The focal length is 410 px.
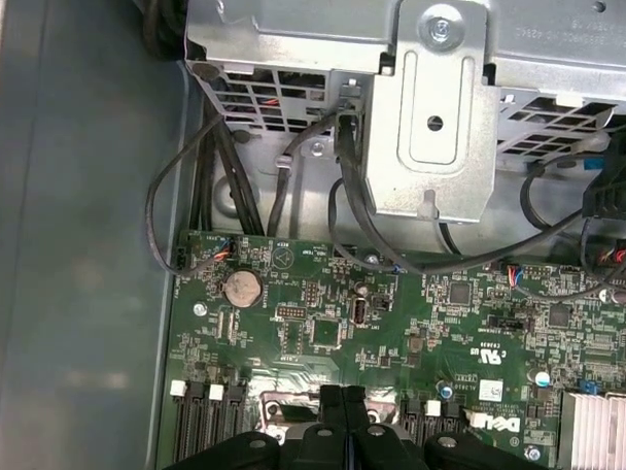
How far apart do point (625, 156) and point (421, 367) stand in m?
0.142

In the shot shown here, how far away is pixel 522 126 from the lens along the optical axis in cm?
19.6

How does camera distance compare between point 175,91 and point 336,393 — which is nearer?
point 336,393

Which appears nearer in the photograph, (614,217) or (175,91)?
(614,217)

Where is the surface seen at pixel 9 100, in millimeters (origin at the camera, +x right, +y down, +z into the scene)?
(-72, -32, 97)

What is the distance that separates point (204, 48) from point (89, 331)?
11.5cm

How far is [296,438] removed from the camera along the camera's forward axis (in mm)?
109

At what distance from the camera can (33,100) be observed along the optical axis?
0.106 m

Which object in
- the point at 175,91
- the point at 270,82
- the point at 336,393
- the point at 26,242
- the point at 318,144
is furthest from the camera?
the point at 318,144

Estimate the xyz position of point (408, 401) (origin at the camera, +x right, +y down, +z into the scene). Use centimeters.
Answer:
(5.1, 8.9, 21.5)

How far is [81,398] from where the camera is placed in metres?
0.148

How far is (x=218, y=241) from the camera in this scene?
0.763ft

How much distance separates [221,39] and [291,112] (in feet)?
0.191

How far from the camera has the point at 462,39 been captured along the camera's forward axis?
0.509 ft

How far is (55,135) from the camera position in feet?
0.385

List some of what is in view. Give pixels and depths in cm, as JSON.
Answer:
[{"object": "green circuit board", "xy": [328, 332], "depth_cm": 23.0}]

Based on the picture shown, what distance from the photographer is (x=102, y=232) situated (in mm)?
152

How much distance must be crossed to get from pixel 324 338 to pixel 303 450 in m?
0.133
